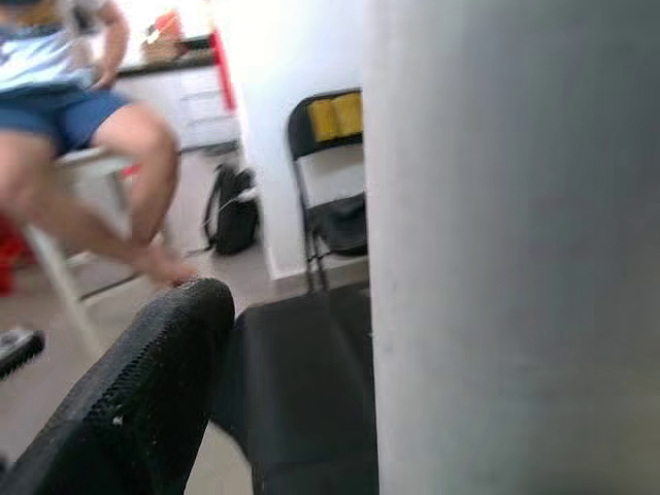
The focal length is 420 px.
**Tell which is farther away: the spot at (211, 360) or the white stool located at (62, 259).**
the white stool located at (62, 259)

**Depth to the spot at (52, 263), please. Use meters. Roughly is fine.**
about 1.06 meters

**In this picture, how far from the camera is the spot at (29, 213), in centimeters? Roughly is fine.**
about 93 centimeters

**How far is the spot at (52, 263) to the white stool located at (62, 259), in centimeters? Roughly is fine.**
about 3 centimeters

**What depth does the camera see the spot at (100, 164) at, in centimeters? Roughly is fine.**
about 102 centimeters

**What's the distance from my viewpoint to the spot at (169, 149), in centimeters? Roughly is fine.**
about 108 centimeters

